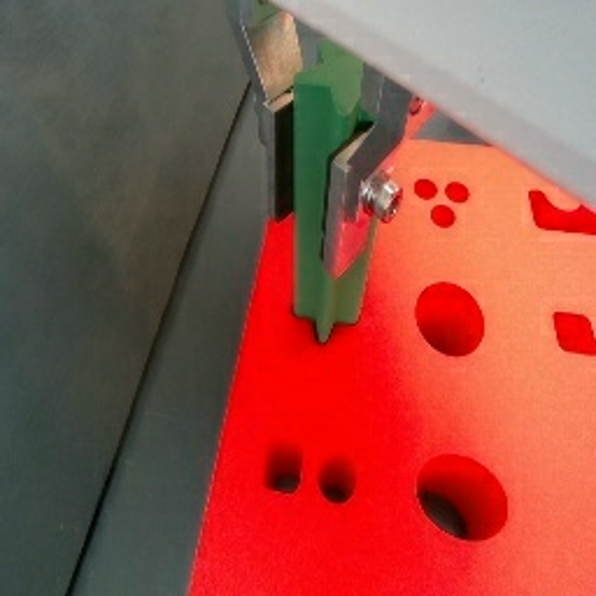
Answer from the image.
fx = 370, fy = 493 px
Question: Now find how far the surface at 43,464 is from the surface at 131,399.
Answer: 2.1 in

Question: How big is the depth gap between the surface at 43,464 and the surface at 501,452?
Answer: 1.4 in

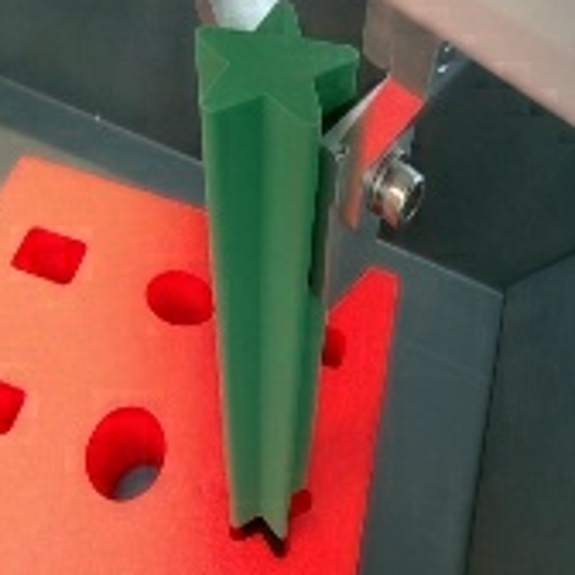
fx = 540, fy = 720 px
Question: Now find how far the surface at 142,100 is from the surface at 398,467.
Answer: 10.5 in

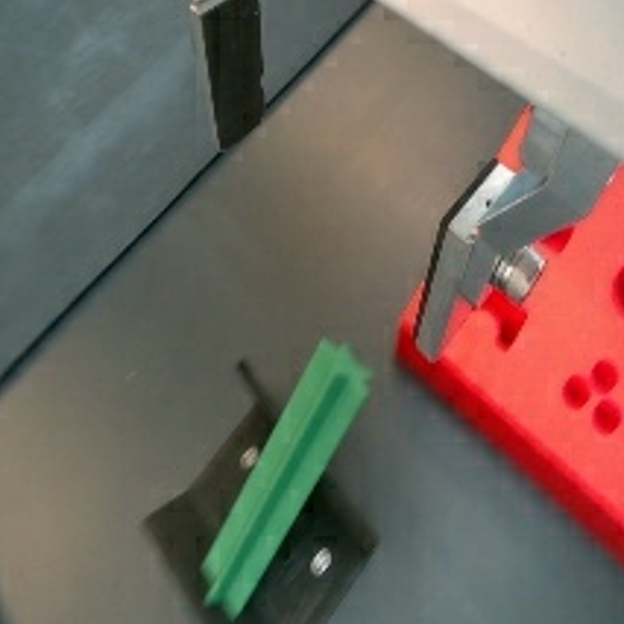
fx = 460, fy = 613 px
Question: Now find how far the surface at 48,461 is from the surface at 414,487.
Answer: 11.4 in

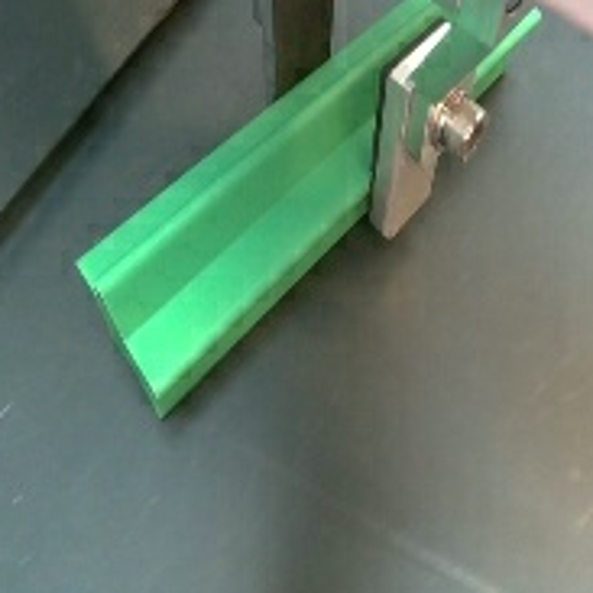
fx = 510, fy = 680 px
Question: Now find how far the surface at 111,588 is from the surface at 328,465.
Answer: 2.0 in

